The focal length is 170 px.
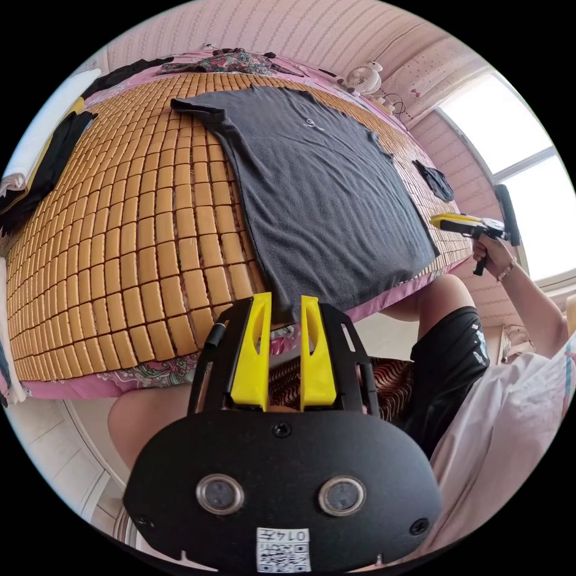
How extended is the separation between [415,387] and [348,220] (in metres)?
0.405

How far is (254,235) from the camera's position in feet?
0.695

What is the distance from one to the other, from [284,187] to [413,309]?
0.566m

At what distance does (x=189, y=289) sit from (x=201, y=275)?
22 millimetres

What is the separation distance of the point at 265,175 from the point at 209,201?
0.315 ft

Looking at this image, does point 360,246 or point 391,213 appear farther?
point 391,213

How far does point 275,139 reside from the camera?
10.29 inches

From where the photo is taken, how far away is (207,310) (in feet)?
0.574

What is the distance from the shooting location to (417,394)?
0.280 meters

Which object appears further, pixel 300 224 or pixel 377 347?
pixel 377 347

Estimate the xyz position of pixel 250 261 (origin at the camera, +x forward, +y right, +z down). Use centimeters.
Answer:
(20.7, -4.6, -3.3)

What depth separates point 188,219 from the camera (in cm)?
18.4

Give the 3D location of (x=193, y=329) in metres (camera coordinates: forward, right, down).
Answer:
(0.167, -0.103, 0.044)

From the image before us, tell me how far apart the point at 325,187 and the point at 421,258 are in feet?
0.972

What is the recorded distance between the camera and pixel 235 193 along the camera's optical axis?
21.9cm

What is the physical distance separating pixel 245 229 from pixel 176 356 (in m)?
0.175

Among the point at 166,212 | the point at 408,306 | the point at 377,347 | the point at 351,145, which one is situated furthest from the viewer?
the point at 377,347

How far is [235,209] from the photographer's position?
0.215m

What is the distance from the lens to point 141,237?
0.160 meters

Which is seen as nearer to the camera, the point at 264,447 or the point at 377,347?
the point at 264,447

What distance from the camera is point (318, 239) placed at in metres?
0.243

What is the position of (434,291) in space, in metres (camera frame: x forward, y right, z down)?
(0.414, 0.449, 0.007)

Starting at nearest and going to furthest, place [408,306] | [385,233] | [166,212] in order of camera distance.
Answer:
[166,212] < [385,233] < [408,306]
